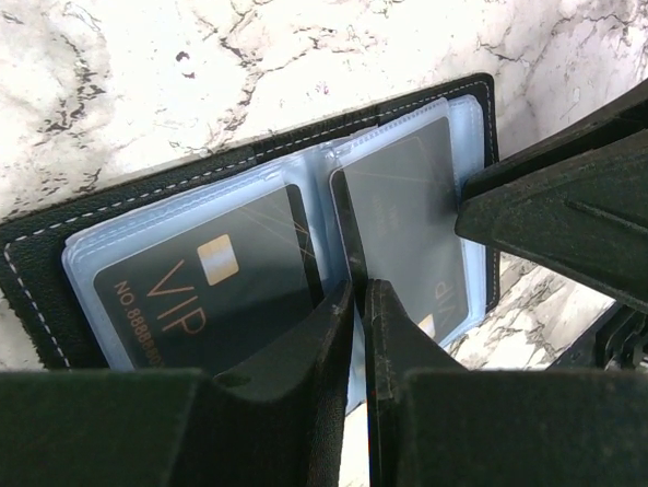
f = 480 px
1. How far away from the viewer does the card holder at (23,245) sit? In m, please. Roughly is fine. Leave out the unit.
0.09
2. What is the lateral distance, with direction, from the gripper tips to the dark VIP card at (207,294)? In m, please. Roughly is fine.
0.04 to the left
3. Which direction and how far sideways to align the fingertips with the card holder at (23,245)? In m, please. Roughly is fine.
0.06 to the left
